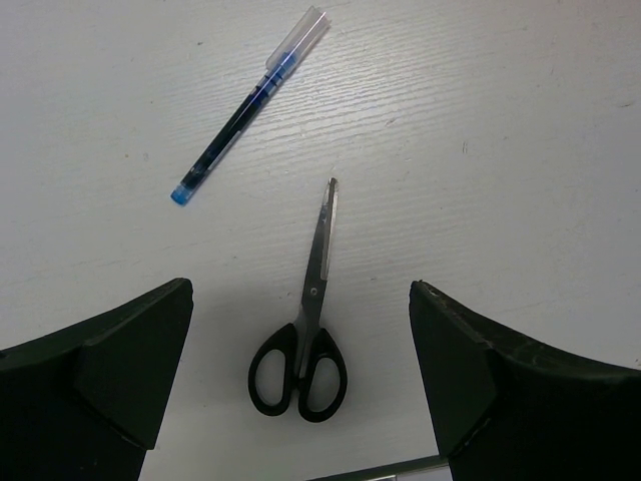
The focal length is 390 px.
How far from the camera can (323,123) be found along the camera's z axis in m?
0.240

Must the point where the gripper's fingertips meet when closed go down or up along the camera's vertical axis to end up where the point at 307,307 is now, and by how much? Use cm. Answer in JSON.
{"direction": "down", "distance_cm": 2.3}

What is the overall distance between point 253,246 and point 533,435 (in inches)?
7.90

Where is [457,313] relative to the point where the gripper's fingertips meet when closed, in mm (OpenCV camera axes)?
(45, 2, -41)

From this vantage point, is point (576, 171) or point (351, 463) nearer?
point (576, 171)

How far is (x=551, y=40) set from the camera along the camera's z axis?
235mm

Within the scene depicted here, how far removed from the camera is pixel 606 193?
248 mm

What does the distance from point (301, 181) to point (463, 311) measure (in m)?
0.153

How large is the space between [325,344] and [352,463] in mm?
91

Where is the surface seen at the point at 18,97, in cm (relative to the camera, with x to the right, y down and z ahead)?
(-17.9, -8.9, 23.6)

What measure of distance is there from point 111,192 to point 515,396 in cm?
24.5

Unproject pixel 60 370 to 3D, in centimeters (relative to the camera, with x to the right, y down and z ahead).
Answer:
(-4.8, 2.4, 7.4)

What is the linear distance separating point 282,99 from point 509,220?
0.529 feet

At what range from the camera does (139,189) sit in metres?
0.244

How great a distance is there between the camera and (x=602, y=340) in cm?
26.1

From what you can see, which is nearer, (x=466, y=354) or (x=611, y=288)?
(x=466, y=354)

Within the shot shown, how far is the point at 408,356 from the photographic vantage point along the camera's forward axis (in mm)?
261

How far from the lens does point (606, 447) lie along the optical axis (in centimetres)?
5.3

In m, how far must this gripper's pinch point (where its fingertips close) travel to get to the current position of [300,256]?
0.102

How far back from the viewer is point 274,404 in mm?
263

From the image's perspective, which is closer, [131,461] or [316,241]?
[131,461]

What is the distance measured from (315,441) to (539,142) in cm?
24.4

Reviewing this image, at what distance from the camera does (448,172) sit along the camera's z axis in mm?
245

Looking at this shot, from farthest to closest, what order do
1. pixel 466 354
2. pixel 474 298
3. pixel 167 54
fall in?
pixel 474 298, pixel 167 54, pixel 466 354

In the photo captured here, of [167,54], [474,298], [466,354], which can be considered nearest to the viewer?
[466,354]

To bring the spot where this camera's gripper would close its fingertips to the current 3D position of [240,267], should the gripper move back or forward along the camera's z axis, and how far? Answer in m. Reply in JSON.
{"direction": "forward", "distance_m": 0.102}

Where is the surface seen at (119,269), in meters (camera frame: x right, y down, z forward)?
(-0.124, 0.016, 0.251)
